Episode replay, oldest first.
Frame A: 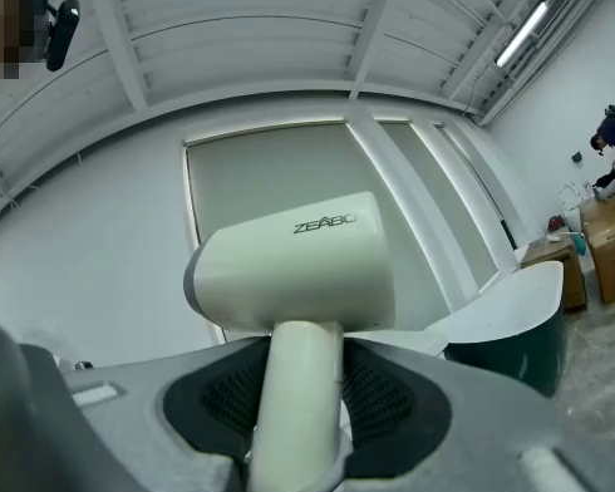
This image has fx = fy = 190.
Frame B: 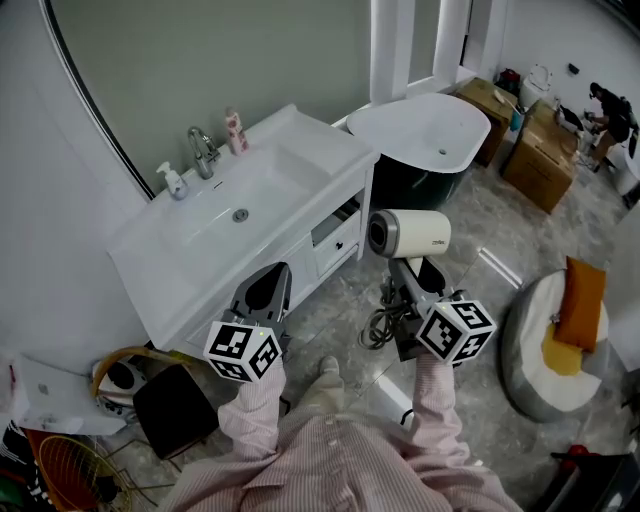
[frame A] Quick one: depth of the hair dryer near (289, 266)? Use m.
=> 0.09 meters
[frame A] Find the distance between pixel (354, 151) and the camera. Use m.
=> 1.57 meters
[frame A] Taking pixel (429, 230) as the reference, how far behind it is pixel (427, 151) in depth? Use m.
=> 0.55 meters
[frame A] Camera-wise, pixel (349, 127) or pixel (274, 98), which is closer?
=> Pixel (274, 98)
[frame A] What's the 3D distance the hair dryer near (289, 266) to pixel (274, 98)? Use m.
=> 1.91 meters
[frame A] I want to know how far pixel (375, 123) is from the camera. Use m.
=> 1.54 meters
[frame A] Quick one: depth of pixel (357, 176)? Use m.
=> 1.47 meters
